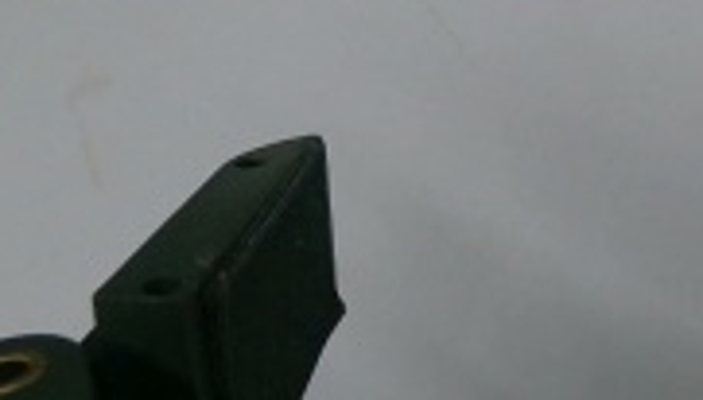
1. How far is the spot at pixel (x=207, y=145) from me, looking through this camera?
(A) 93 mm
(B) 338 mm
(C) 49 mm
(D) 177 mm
(D)
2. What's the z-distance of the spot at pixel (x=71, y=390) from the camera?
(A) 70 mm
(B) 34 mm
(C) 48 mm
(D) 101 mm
(A)
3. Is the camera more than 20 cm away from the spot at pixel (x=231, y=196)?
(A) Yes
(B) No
(B)
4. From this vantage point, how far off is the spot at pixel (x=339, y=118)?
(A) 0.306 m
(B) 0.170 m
(B)
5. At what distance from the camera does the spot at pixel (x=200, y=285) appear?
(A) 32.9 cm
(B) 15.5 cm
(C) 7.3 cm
(C)
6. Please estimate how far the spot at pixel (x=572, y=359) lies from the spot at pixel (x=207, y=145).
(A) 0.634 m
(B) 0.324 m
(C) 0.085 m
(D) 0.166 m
(C)
